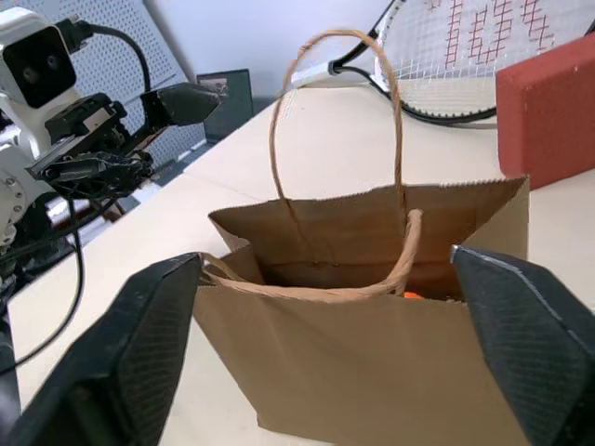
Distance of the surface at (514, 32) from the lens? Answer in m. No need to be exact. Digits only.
0.48

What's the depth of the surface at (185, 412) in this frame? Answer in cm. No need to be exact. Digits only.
31

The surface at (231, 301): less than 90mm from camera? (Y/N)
N

